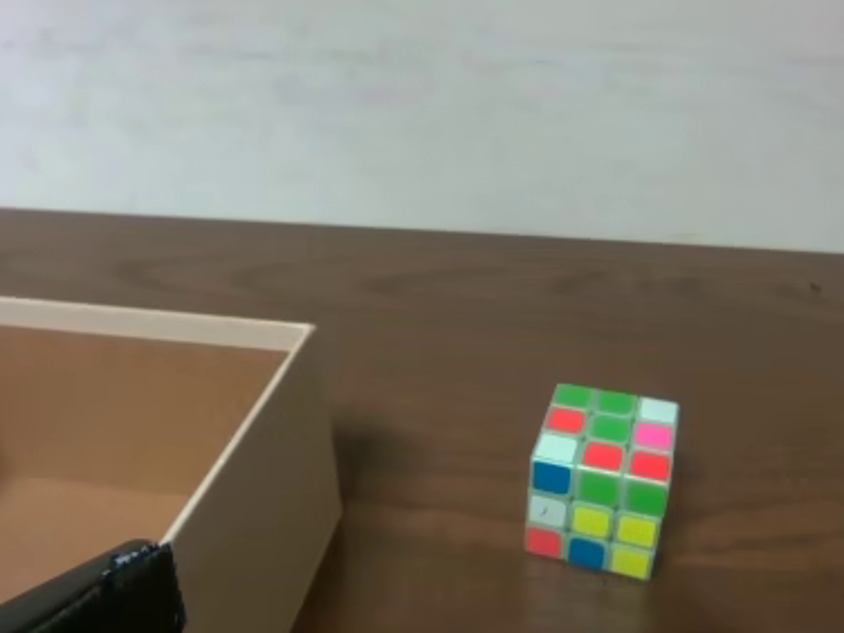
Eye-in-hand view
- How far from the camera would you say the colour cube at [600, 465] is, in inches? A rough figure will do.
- 11 inches.
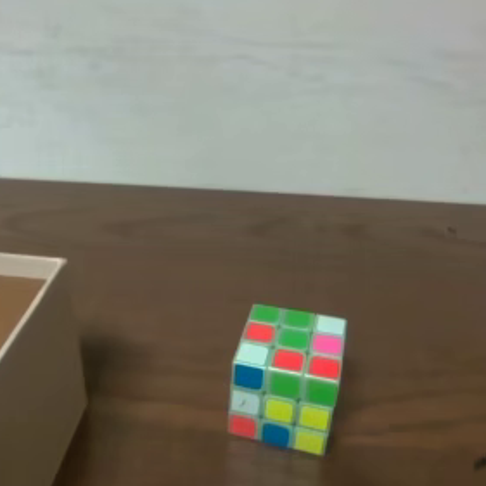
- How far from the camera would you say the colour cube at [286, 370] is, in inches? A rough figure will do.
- 11 inches.
